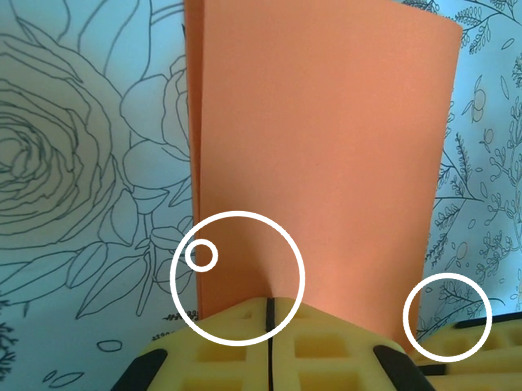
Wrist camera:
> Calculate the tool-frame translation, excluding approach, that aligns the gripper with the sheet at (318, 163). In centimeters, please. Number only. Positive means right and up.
(+1.4, +4.0)
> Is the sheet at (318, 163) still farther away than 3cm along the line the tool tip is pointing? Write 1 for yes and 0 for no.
0
